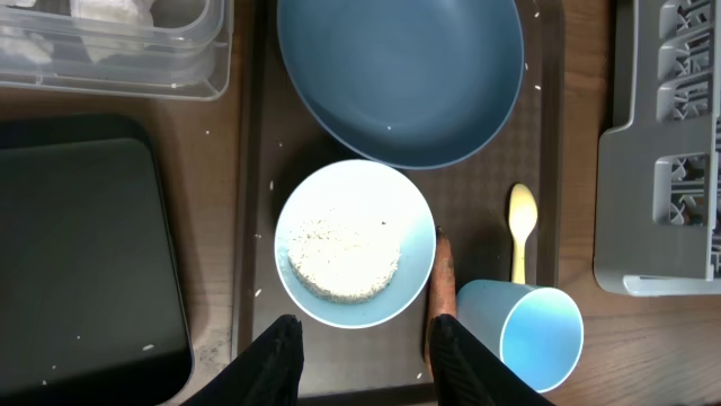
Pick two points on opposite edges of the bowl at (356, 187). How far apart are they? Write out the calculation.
Real size ~ 11.9 cm
Edge pixels: (355, 160), (355, 327)
Apparent size = 327 - 160 = 167 px
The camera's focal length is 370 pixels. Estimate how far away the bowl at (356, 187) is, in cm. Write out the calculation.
Depth = focal length * real size / apparent size = 370 * 11.9 / 167 = 26.4 cm
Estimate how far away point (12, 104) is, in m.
0.236
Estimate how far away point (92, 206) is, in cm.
25.0
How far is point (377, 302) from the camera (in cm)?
28.8
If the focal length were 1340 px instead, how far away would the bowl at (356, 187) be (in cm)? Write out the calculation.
Depth = focal length * real size / apparent size = 1340 * 11.9 / 167 = 95.5 cm
